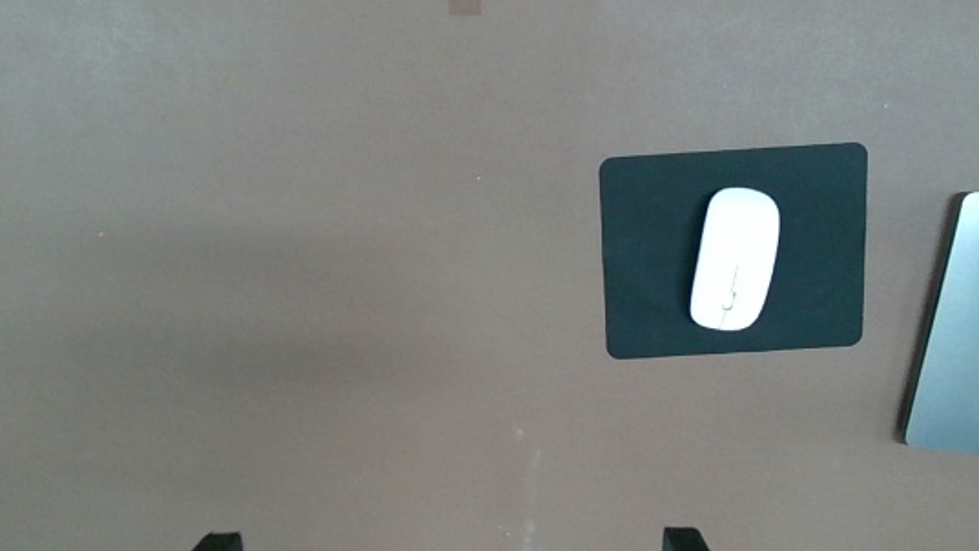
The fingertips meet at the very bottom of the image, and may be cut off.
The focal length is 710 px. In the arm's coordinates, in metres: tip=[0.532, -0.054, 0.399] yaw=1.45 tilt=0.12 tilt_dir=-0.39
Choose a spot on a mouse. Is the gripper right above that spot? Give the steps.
Mouse: at (741, 230)
Where the gripper would land: (505, 250)
Offset right in the image ≈ 0.180 m
Offset up in the image ≈ 0.016 m
Image right, in the arm's axes = (cos(yaw), sin(yaw)) = (cos(1.45), sin(1.45)) = (0.121, 0.993)
Image up, in the arm's axes = (-sin(yaw), cos(yaw)) = (-0.993, 0.121)
Move = offset right × image right + offset up × image up = 0.180 × (0.121, 0.993) + 0.016 × (-0.993, 0.121) = (0.006, 0.181) m
Goal = tip + move = (0.532, -0.054) + (0.006, 0.181) = (0.538, 0.127) m
Length of the move = √(0.006² + 0.181²) = 0.181 m
Lined up (within 0.02 m)? 0.181 ≥ 0.02, so no
